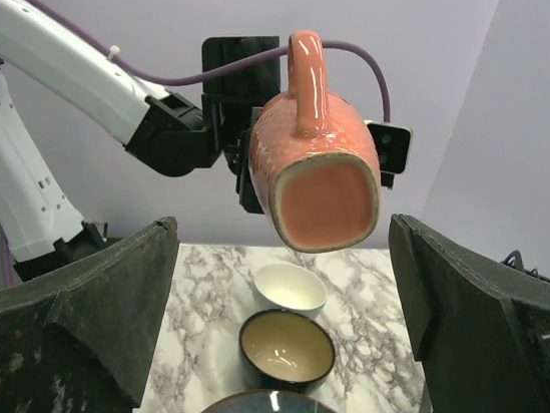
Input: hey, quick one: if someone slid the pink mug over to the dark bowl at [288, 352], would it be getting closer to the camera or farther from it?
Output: farther
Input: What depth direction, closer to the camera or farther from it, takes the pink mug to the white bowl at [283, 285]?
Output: farther
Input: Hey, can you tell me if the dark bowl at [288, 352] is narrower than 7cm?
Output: no
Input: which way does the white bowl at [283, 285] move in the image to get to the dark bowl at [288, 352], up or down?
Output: down
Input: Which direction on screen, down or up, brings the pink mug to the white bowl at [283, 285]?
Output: down
